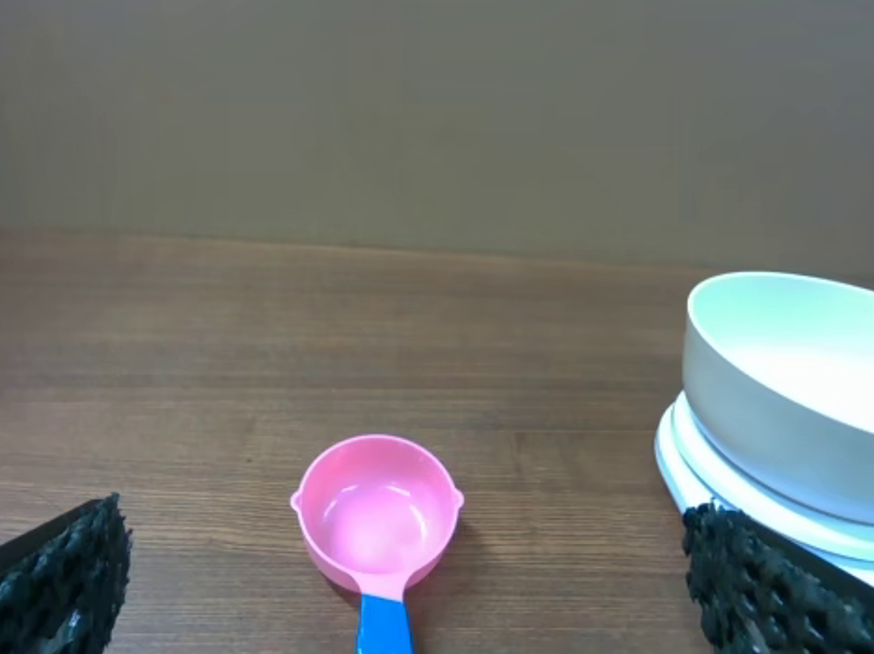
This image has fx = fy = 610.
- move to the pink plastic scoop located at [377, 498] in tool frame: left: 2.4 cm, then down: 15.5 cm, then forward: 17.8 cm
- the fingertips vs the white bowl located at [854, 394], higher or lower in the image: lower
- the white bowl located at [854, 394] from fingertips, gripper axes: right: 26.1 cm, then down: 12.6 cm, then forward: 23.6 cm
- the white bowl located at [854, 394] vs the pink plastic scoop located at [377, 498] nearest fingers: pink plastic scoop
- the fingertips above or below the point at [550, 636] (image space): above
